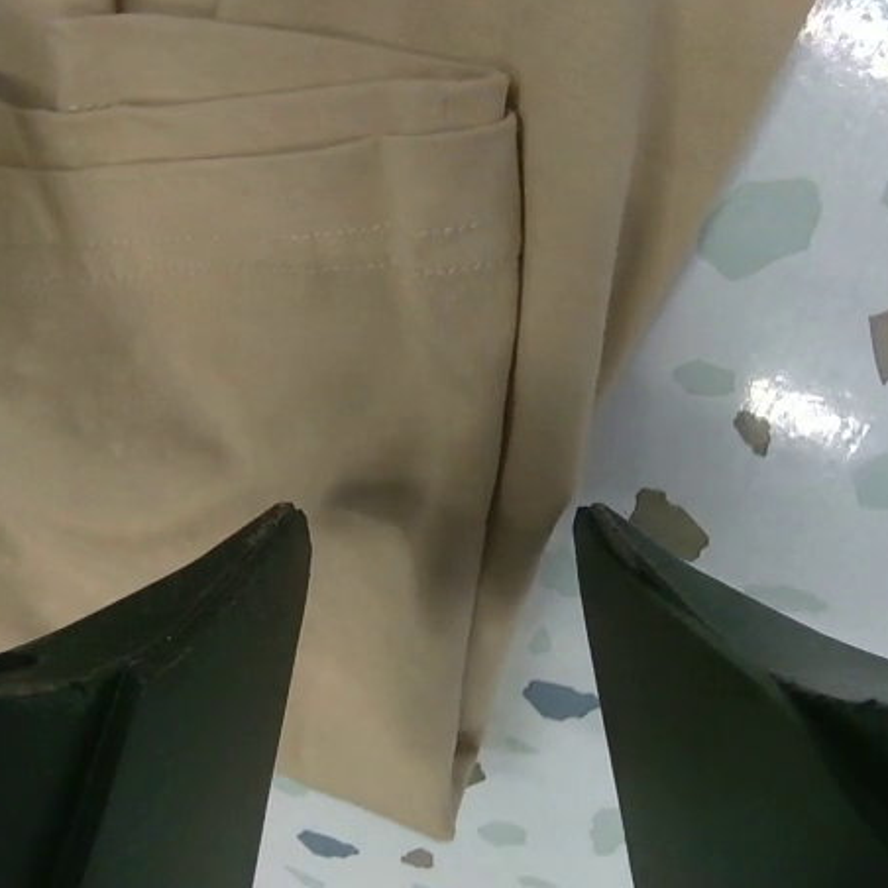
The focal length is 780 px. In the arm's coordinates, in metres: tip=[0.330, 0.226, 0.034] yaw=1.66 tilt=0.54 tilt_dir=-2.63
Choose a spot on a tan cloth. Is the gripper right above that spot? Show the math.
Tan cloth: at (187, 240)
Going straight down, the gripper lands at: (448, 502)
Error right in the image: about -0.052 m
Error up in the image: about 0.051 m
Image right, in the arm's axes = (cos(yaw), sin(yaw)) = (cos(1.66), sin(1.66)) = (-0.089, 0.996)
Image up, in the arm's axes = (-sin(yaw), cos(yaw)) = (-0.996, -0.089)
Move = error right * image right + error up * image up = -0.052 * (-0.089, 0.996) + 0.051 * (-0.996, -0.089) = (-0.046, -0.056) m
New position = tip + move = (0.330, 0.226) + (-0.046, -0.056) = (0.284, 0.170) m
Distance to move = sqrt((-0.046)^2 + (-0.056)^2) = 0.072 m
Lined up (within 0.02 m)? 0.072 >= 0.02, so no
